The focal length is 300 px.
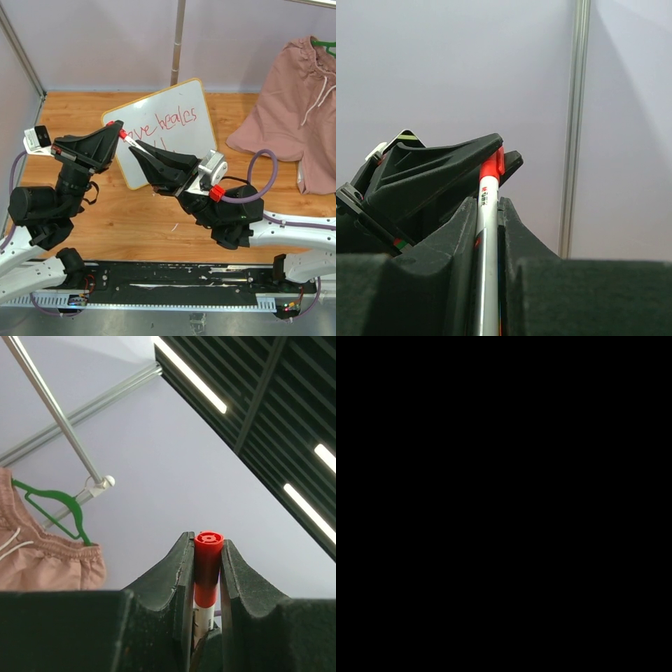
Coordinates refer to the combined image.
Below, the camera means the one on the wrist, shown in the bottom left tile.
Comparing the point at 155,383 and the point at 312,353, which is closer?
the point at 155,383

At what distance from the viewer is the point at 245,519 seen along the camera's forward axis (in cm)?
89.3

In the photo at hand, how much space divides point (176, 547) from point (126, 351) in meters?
0.953

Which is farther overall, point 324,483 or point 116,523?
point 324,483

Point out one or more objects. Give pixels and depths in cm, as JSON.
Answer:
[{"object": "red cap", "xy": [207, 553], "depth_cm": 12.8}]

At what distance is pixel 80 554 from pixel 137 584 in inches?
27.26

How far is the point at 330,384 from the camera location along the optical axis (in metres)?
2.315

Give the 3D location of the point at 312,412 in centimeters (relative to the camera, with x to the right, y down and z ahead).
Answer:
(129.4, -82.3, 256.4)

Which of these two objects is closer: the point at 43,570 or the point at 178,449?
the point at 43,570

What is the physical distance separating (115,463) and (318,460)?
250.8 centimetres

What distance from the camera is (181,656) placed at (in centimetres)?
7.8

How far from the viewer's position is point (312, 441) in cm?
280.1

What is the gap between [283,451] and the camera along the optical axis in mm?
3187

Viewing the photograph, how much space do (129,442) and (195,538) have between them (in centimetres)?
89.5

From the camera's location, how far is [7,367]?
73.9 cm

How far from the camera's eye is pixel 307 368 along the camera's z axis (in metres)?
2.430

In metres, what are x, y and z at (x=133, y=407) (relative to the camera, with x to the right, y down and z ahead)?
(-0.113, -0.322, 1.037)

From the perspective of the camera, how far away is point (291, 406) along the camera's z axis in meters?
2.712
